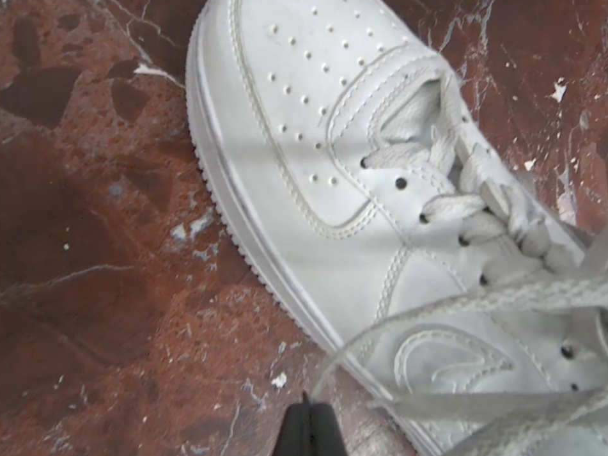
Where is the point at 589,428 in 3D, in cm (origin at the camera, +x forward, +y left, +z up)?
(11.8, -7.6, -4.9)

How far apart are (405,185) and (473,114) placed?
0.381 feet

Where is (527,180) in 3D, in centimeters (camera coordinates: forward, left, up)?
(23.6, -12.5, 2.5)

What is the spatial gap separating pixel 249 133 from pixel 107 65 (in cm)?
7.6

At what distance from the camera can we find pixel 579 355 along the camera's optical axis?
0.12 m

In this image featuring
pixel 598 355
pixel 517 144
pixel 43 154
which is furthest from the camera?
pixel 517 144

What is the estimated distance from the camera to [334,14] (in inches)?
5.77

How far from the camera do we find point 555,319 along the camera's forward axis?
12.2cm

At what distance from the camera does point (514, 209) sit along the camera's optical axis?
128 mm

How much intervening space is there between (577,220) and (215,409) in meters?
0.21

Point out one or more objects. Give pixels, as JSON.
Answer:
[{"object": "laces", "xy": [562, 291]}]

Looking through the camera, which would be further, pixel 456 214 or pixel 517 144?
pixel 517 144

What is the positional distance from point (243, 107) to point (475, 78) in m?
0.15

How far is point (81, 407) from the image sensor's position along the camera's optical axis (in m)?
0.17

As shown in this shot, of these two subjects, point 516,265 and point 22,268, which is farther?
point 22,268

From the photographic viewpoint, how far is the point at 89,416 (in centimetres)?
17.2

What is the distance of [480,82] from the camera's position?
232 millimetres

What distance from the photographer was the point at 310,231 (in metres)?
0.15
